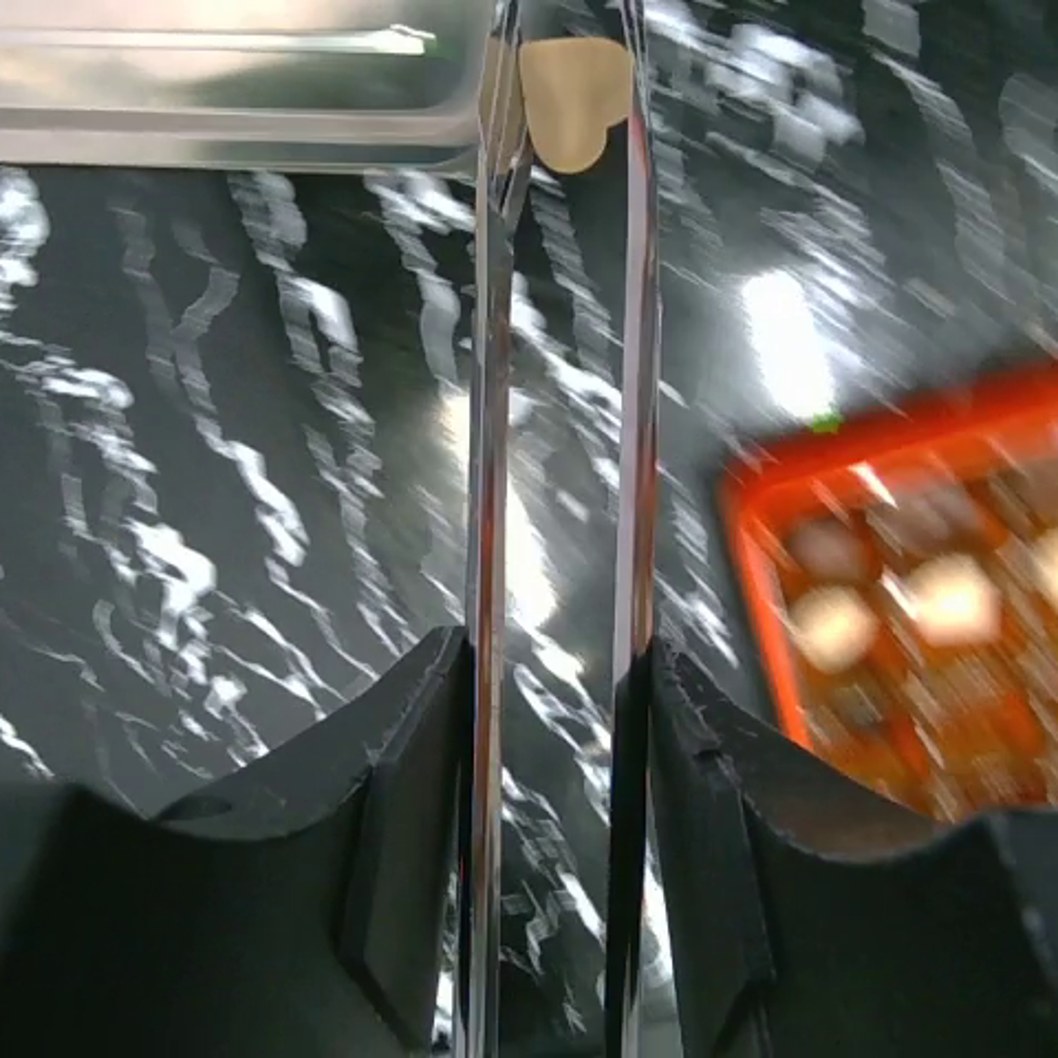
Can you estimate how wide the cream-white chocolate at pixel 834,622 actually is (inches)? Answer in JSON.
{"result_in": 1.2}
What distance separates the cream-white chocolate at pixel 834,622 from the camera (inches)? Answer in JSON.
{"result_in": 13.2}
